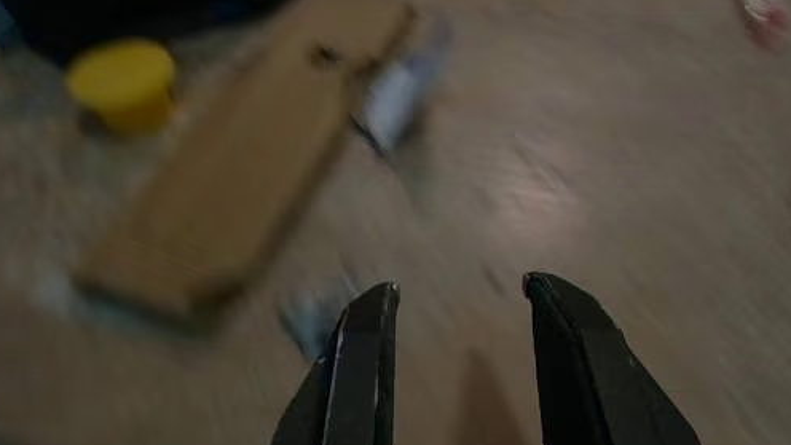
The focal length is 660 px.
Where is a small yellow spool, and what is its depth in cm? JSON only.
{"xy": [120, 78], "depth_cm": 20.4}
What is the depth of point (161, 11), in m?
0.24
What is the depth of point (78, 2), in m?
0.24
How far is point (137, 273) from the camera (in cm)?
16.5
